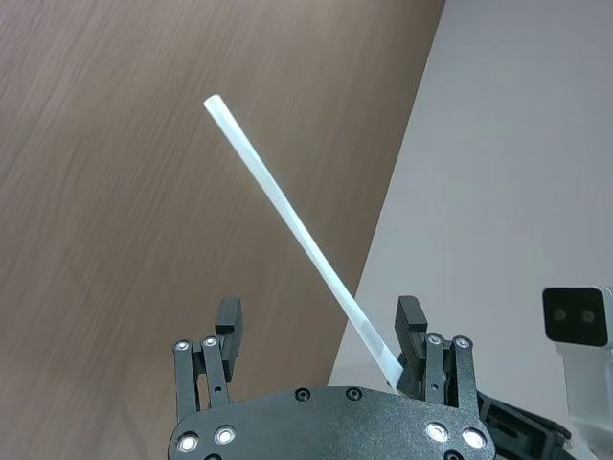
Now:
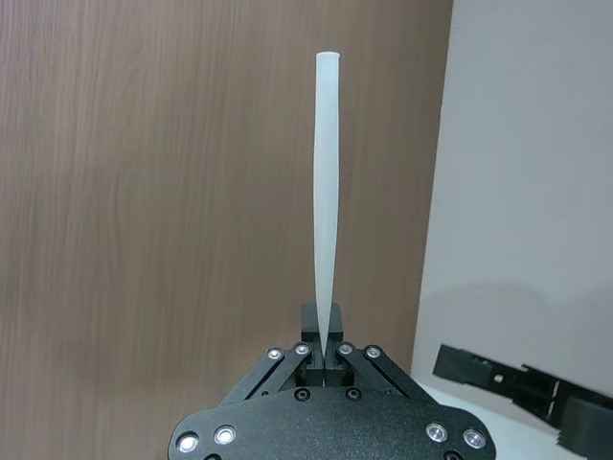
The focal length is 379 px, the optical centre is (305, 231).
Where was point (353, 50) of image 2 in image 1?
[324, 117]
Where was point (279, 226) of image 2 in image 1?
[219, 247]
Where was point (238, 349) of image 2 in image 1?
[142, 360]
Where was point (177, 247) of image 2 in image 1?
[115, 231]
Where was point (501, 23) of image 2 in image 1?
[444, 138]
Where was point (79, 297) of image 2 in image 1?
out of view
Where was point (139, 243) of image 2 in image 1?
[78, 213]
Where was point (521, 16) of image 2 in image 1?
[460, 138]
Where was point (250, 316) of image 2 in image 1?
[165, 328]
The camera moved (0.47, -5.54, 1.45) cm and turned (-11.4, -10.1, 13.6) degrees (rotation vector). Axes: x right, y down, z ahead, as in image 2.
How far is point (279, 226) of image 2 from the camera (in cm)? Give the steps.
Match in image 1: (219, 247)
Lens distortion: small
With the camera's turn undone = (219, 247) rotated by (11.4, 10.1, -13.6) degrees = (284, 184)
Shift in y = 184 - 226 = -42 px
Pixels from centre = 184 - 231 = -47 px
Depth = (focal length * move down - pixels from centre * move ahead) / shift = (379 * (-5.54) - (-47) * 1.45) / (-42) = (-2099.66 - (-68.15)) / (-42) = -2031.51 / (-42) = 48.4 cm
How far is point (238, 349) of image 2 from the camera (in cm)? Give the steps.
Match in image 1: (142, 360)
Lens distortion: small
With the camera's turn undone = (142, 360) rotated by (11.4, 10.1, -13.6) degrees = (244, 300)
Shift in y = 300 - 349 = -49 px
Pixels from centre = 300 - 231 = 69 px
Depth = (focal length * move down - pixels from centre * move ahead) / shift = (379 * (-5.54) - 69 * 1.45) / (-49) = (-2099.66 - 100.05) / (-49) = -2199.71 / (-49) = 44.9 cm
